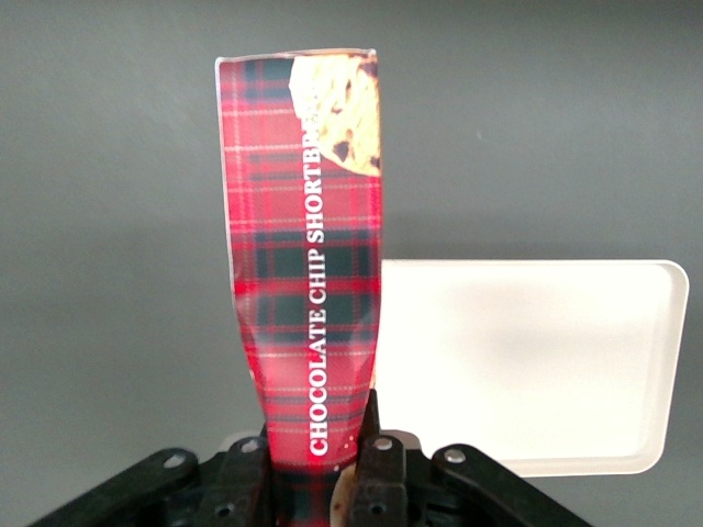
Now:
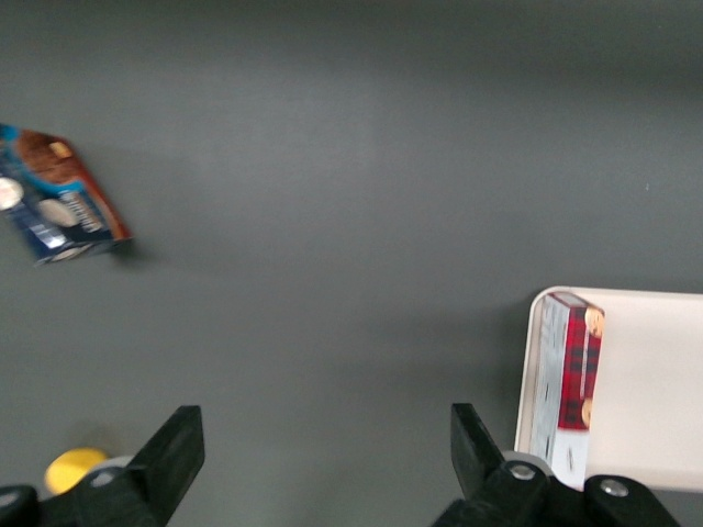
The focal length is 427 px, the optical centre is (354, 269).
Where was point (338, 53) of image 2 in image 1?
out of view
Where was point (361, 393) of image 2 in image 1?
[186, 400]
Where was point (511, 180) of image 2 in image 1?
hidden
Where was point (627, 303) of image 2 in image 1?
[478, 273]
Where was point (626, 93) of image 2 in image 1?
[455, 26]
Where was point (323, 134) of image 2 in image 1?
[91, 89]
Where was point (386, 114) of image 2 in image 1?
[168, 60]
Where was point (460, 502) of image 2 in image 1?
on the gripper
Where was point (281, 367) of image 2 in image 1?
[84, 378]
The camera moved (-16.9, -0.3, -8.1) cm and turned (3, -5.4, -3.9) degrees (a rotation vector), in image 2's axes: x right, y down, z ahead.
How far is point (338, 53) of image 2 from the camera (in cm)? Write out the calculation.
In image 1: out of view, so can't triangulate
Depth by eye: about 51.9 cm
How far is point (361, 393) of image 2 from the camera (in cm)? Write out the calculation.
In image 1: (186, 400)
Lens distortion: small
Without the rotation = (186, 400) rotated by (-3, 5.4, 3.9) degrees = (220, 410)
Shift in x = 220 - 361 = -141 px
Pixels from centre = 220 - 354 = -134 px
Depth = (focal length * move right - pixels from centre * move ahead) / shift = (427 * (-16.9) - (-134) * (-8.1)) / (-141) = (-7216.3 - 1085.4) / (-141) = -8301.7 / (-141) = 58.9 cm
